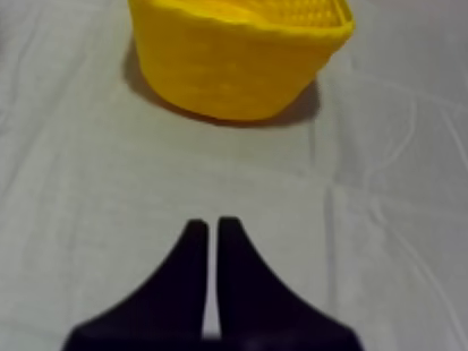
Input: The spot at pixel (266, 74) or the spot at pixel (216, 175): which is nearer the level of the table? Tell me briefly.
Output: The spot at pixel (216, 175) is lower.
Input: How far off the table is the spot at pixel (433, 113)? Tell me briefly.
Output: Its height is 0mm.
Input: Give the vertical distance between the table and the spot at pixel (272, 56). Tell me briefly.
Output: It's 83mm up.
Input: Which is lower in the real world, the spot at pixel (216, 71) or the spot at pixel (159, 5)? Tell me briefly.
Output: It's the spot at pixel (216, 71).
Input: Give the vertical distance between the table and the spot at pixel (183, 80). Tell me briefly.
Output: Its height is 40mm.
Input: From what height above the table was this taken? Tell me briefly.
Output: The camera is at 260mm.
